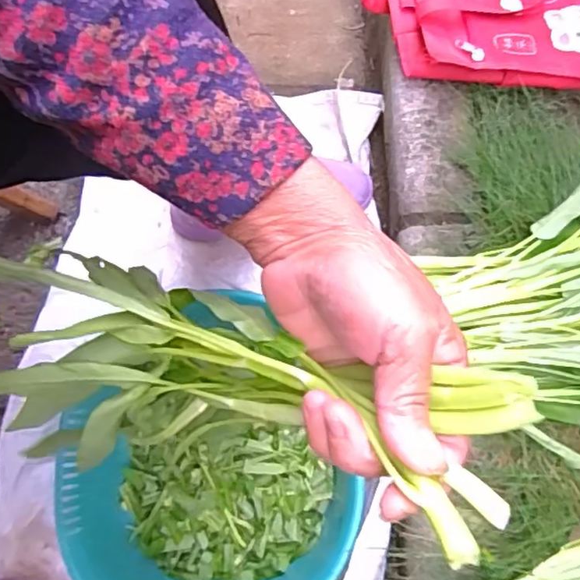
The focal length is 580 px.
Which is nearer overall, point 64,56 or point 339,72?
point 64,56

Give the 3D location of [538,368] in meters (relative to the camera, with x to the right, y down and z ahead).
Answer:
(0.221, 0.068, 0.506)

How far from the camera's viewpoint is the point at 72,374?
0.342 metres

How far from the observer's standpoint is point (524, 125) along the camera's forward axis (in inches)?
23.65

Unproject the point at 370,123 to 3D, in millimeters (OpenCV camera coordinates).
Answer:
(104, -214, 717)

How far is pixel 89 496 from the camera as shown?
673 mm

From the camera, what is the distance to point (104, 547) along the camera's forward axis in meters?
0.653

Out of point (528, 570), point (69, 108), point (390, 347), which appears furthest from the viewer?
point (528, 570)

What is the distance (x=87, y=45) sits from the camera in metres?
0.225

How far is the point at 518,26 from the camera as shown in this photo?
595mm

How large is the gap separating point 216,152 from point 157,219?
0.530 m

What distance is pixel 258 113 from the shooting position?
241 mm

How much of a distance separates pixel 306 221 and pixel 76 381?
18.1 centimetres

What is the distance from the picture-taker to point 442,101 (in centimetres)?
61.8

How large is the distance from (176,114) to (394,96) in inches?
18.15

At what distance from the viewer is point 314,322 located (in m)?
0.256

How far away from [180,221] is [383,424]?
536mm

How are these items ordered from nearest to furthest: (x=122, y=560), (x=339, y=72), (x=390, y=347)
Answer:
1. (x=390, y=347)
2. (x=122, y=560)
3. (x=339, y=72)

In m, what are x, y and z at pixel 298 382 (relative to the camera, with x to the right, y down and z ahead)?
(0.005, 0.039, 0.260)

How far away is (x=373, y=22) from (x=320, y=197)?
2.165 ft

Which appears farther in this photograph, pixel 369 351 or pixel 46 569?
pixel 46 569

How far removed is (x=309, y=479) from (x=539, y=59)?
20.60 inches

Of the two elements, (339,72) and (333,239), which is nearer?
(333,239)
